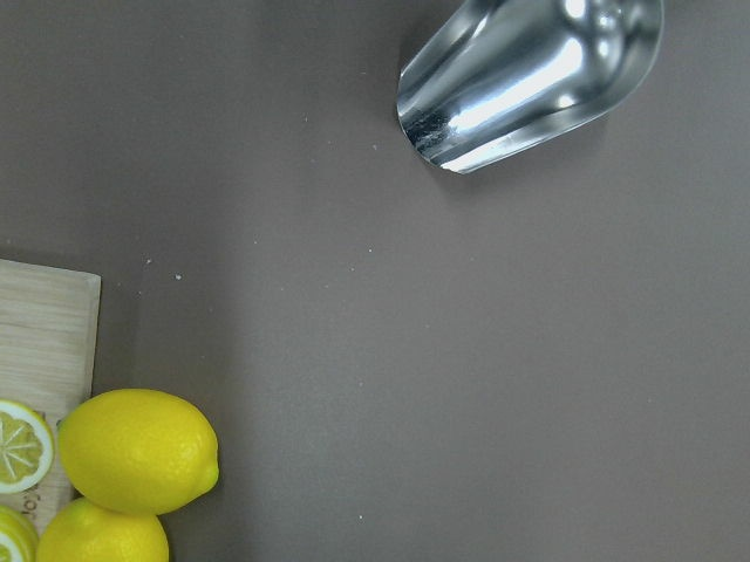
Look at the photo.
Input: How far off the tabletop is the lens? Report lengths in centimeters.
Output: 34.0 cm
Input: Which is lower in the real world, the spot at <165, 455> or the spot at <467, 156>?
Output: the spot at <467, 156>
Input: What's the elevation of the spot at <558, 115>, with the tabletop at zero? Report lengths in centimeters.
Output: 2.6 cm
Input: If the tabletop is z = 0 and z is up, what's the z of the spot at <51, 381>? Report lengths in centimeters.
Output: 1.6 cm
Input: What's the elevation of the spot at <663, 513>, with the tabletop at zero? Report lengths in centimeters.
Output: 0.0 cm
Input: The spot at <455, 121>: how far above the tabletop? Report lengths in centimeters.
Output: 1.7 cm
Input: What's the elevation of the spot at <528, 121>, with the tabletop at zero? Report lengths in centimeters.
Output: 2.4 cm
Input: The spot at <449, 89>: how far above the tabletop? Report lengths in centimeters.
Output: 1.9 cm
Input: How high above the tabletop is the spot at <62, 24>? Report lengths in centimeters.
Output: 0.0 cm
